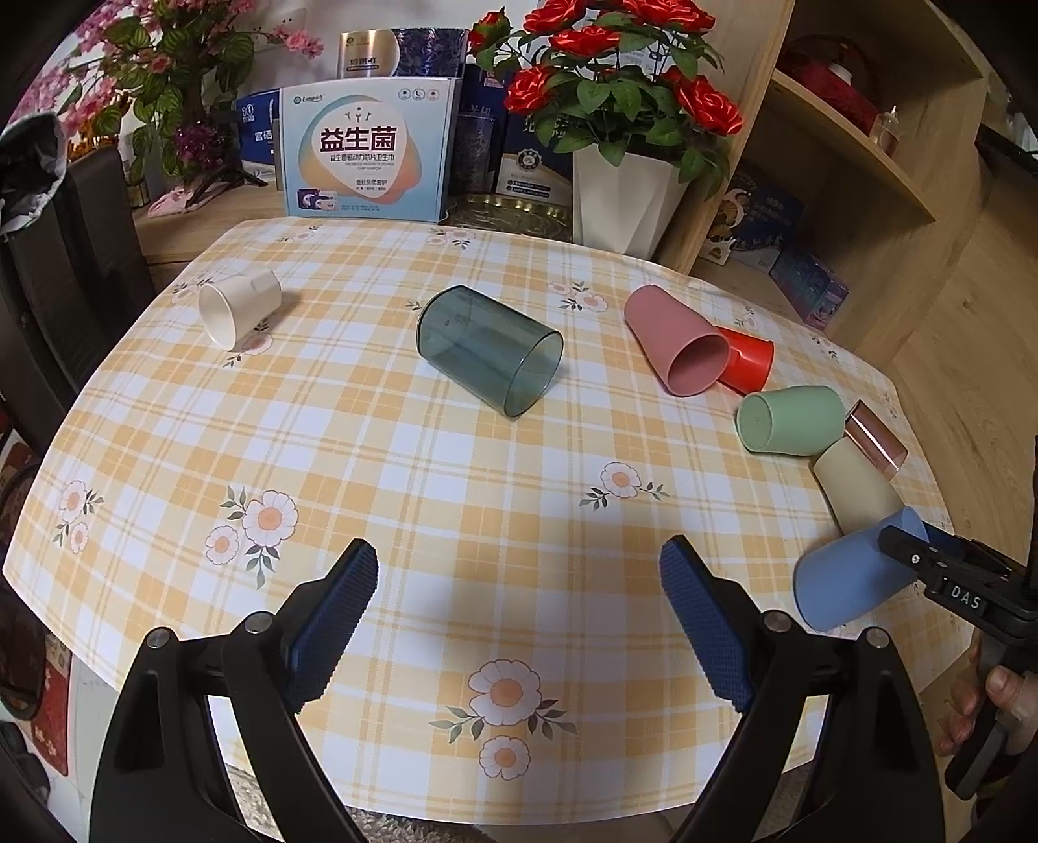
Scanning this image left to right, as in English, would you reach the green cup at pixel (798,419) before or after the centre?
after
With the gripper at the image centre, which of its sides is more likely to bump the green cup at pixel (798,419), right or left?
right
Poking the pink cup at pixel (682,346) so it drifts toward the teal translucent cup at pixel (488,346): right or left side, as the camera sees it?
right
